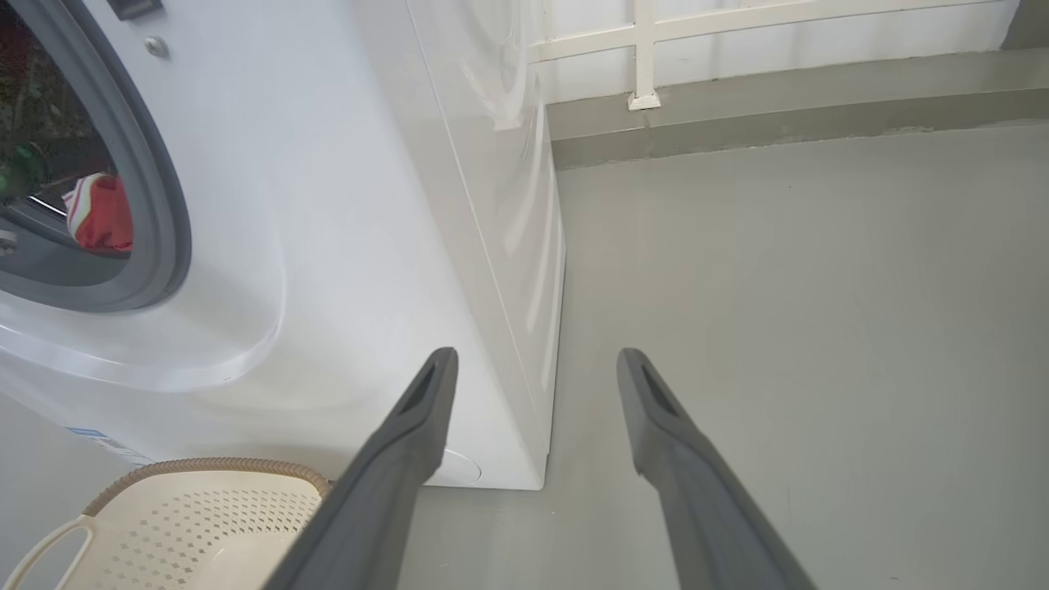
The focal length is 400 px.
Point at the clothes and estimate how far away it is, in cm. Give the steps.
Location: (102, 218)
Opposite edges: (93, 175), (103, 252)
Size in pixels = √((103 - 93)² + (252 - 175)²) = 78 px
Real size ≈ 6.2 cm
Depth = focal length · real size / size in pixels = 400 · 6.2 / 78 = 31.8 cm
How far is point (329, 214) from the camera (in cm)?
18.0
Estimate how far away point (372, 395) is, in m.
0.290
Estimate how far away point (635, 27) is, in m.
0.743
